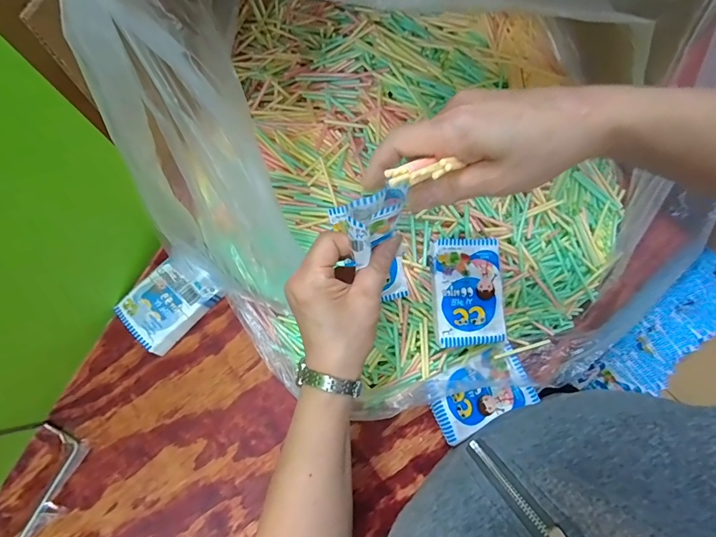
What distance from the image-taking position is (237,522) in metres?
0.413

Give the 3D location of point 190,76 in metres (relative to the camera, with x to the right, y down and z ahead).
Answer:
(-0.115, -0.132, 0.277)

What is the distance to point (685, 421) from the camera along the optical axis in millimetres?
208

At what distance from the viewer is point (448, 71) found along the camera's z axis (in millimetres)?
440

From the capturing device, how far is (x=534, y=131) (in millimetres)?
224

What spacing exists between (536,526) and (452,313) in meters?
0.216

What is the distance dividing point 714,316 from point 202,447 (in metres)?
0.898

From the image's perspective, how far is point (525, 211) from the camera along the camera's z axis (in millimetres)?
443

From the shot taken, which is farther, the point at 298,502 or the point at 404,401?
the point at 404,401

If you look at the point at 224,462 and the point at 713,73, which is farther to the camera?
the point at 224,462

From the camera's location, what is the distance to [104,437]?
433mm

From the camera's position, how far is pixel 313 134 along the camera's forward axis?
0.427m

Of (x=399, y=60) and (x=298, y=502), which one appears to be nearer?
(x=298, y=502)

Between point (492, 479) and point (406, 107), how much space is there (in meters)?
0.353

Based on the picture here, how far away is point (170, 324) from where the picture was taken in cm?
44.3

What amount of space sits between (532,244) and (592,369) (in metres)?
0.425

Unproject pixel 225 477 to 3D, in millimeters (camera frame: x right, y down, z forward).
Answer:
(-139, 219, 424)

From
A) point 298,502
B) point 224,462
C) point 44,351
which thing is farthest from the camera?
point 44,351

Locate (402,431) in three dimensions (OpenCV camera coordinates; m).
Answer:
(0.048, 0.176, 0.437)

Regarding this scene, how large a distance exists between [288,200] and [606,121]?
0.940ft

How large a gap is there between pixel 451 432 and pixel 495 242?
7.75 inches

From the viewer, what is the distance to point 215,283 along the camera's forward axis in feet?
1.471

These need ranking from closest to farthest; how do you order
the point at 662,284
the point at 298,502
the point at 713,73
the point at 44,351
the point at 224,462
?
1. the point at 298,502
2. the point at 713,73
3. the point at 662,284
4. the point at 224,462
5. the point at 44,351
